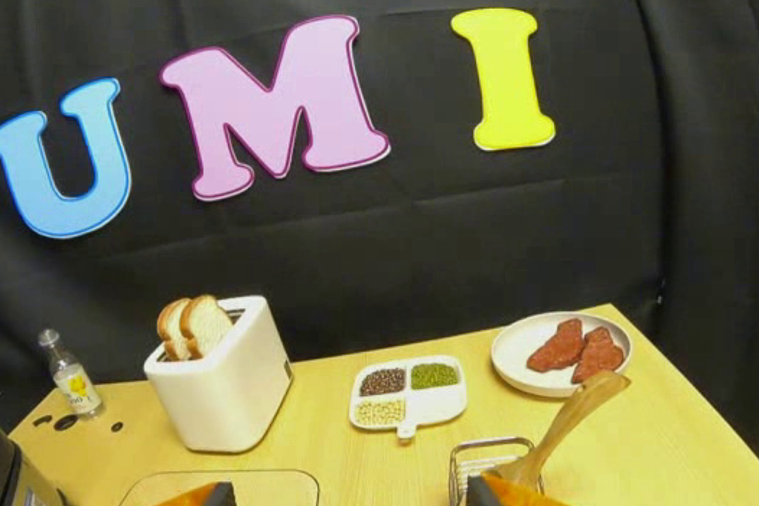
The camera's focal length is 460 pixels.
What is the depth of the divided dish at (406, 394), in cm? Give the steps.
Physical size ≈ 15.8 cm
Opposite edges: (349, 406), (466, 391)
Size in pixels = √((466 − 349)² + (406 − 391)²) = 118 px
Distance = focal length × physical size / size in pixels = 460 × 15.8 / 118 = 61.6 cm
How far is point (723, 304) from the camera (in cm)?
73.2
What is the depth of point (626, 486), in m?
0.347
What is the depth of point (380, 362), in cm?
71.9
